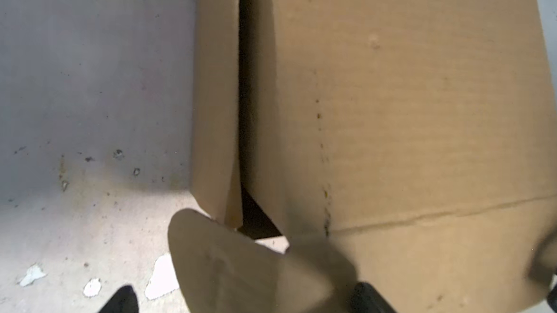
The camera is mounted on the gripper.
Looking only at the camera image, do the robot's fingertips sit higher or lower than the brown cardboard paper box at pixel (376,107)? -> Lower
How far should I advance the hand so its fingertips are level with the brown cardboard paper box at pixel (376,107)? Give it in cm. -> Around 3.2 cm
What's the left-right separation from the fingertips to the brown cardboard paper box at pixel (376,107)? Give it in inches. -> Right: 1.8 in
